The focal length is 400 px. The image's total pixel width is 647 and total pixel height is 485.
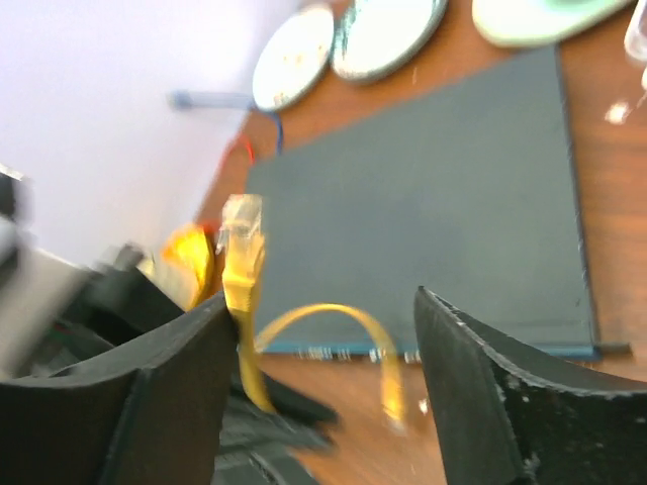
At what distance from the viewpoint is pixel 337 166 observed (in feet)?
1.633

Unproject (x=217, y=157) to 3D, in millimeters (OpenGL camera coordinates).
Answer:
(-234, 189, -816)

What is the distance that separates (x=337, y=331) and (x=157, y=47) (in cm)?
60.8

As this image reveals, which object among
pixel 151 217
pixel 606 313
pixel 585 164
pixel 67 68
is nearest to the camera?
pixel 606 313

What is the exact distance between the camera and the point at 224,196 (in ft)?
2.459

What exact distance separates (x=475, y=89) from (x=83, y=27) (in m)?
0.605

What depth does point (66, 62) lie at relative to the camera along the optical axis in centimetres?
61.1

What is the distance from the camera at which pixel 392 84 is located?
55.8 centimetres

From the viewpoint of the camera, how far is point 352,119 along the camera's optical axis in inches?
23.11

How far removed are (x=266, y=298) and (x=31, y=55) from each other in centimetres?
51.0

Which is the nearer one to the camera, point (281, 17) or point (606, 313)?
point (606, 313)

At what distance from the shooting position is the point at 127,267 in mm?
170

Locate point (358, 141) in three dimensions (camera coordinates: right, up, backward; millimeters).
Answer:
(33, 131, -488)

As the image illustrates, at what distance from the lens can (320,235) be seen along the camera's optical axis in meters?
0.472

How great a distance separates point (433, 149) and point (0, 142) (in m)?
0.622

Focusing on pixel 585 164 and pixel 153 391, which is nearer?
pixel 153 391

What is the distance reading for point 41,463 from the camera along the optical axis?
2.06 inches
